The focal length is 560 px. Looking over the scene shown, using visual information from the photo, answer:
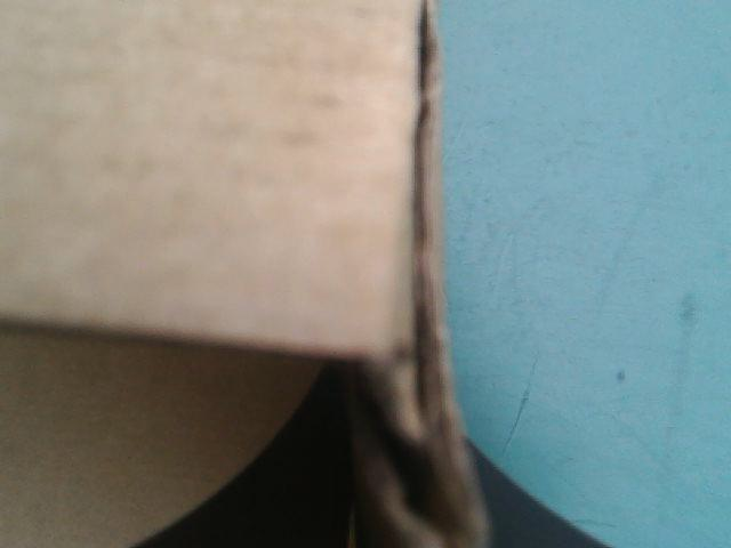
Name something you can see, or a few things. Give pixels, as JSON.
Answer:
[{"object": "box", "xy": [207, 171]}]

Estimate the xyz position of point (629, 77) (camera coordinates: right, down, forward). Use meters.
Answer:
(0.113, -0.073, 0.242)

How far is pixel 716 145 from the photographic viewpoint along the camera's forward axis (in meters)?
0.232

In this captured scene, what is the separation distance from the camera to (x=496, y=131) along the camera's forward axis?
0.243 metres

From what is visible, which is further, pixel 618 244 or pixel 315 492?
pixel 618 244

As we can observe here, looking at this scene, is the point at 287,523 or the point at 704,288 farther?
the point at 704,288

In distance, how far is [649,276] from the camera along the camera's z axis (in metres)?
0.222

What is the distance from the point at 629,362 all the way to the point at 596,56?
13.0cm

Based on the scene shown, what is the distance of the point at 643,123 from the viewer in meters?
0.237

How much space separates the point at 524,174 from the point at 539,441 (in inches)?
4.18

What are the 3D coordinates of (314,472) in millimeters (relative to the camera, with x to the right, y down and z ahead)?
(-7, 31, 77)

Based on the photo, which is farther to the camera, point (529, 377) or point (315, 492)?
point (529, 377)

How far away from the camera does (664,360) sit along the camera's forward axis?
215 millimetres

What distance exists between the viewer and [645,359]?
0.706 feet

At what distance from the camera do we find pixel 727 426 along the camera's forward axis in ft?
0.685

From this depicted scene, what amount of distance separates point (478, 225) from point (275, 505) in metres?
0.180

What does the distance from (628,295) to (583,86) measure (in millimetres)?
91

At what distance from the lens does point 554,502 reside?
0.208 metres
